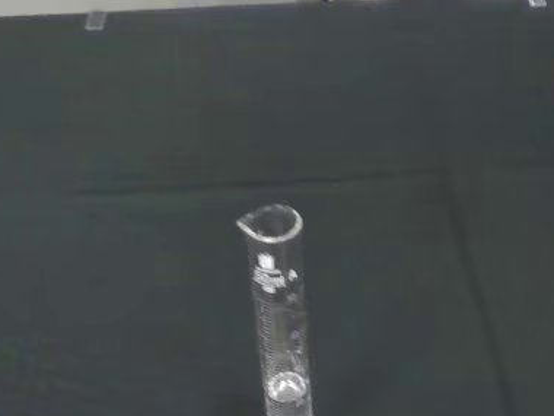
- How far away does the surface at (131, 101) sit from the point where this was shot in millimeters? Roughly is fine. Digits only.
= 887
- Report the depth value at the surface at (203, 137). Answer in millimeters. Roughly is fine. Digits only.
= 832
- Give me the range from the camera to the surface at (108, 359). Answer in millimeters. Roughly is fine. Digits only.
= 629
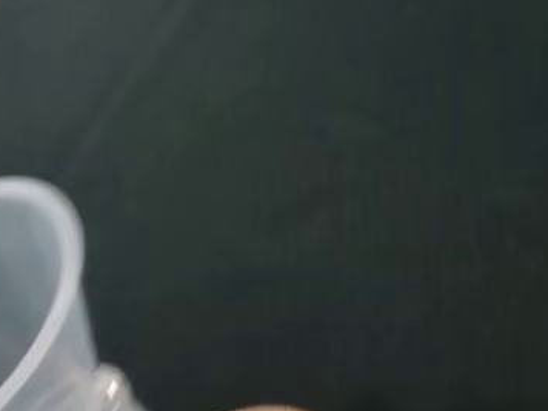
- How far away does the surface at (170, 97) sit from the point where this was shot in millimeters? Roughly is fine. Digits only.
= 466
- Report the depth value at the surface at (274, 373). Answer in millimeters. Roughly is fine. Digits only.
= 305
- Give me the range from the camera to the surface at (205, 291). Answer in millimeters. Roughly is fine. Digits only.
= 351
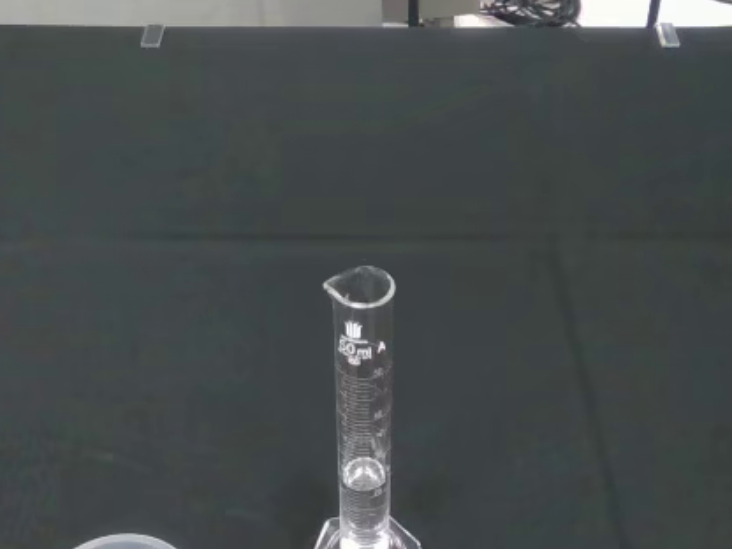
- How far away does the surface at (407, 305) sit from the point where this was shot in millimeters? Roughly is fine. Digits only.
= 744
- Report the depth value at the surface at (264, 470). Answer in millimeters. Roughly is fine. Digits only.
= 633
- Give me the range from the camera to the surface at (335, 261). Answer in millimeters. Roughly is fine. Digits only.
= 781
